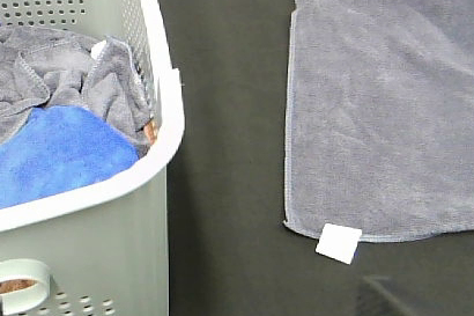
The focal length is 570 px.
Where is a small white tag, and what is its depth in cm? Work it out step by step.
Location: (339, 241)
Edges: (320, 235), (355, 247)
Apparent span = sqrt((355 - 320)^2 + (247 - 235)^2) = 37 px
Physical span: about 2.6 cm
Distance from the camera = focal length * physical span / apparent span = 570 * 2.6 / 37 = 40.1 cm
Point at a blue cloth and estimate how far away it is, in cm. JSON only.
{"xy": [66, 148], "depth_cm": 41.6}
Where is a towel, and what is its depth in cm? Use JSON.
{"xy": [415, 102], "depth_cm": 53.0}
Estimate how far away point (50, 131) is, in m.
0.432
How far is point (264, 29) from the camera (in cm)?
61.3
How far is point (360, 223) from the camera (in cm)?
44.1
